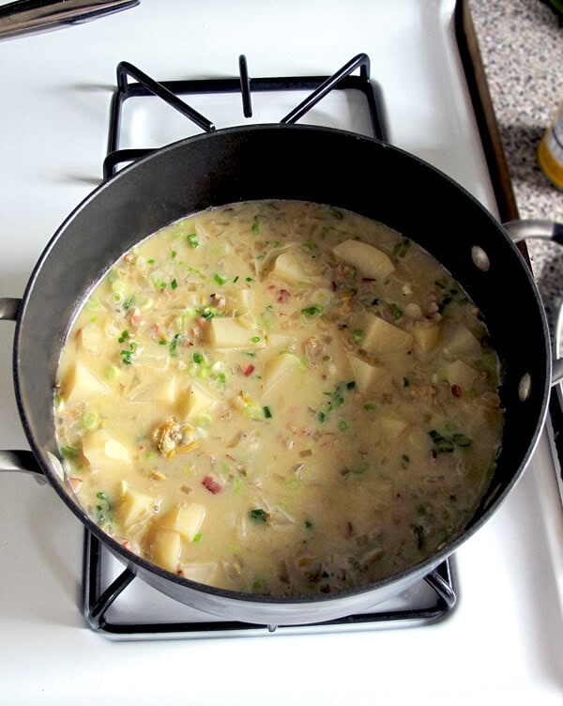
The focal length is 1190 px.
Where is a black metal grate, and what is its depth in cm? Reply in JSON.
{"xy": [235, 87], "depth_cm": 92.3}
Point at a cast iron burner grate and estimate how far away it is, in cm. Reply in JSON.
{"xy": [97, 556], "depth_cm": 76.1}
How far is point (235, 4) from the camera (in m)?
0.974
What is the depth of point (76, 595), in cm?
76.1
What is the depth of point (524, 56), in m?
0.999
